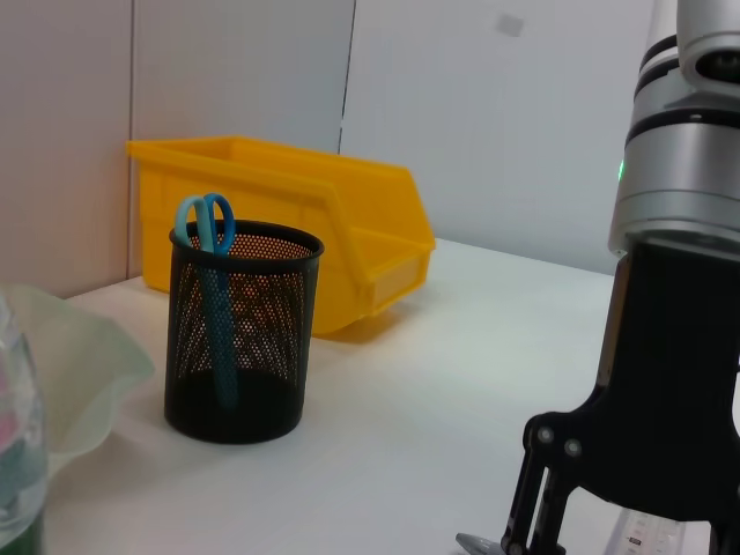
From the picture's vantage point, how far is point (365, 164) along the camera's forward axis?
0.612 m

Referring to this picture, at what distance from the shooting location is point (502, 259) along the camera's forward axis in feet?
2.725

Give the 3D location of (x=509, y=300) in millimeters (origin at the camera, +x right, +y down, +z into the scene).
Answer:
(143, 19, 684)

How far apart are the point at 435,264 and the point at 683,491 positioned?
57.7cm

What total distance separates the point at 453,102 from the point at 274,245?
52.8 cm

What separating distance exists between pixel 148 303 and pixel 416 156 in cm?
46.2

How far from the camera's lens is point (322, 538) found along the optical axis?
313 mm

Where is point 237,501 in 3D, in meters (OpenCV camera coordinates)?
(-0.058, 0.103, 0.331)

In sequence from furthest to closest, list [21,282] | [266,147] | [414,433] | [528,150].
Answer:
[528,150] → [266,147] → [21,282] → [414,433]

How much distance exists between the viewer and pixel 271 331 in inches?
14.46

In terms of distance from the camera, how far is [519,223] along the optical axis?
2.906 ft

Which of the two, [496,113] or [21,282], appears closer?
[21,282]

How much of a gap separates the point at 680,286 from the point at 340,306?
0.316m

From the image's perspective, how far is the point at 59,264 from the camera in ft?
1.780

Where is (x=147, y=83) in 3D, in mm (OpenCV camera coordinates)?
(-176, -162, 582)

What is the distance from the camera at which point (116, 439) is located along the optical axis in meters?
0.369

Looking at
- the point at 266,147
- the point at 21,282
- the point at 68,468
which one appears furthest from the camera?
the point at 266,147

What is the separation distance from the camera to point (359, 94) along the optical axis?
920 millimetres

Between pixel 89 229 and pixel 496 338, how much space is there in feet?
1.111

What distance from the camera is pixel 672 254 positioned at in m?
0.211

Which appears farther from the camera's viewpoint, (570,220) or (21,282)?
(570,220)

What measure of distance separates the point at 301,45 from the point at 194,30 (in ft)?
0.636

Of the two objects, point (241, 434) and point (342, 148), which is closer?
point (241, 434)
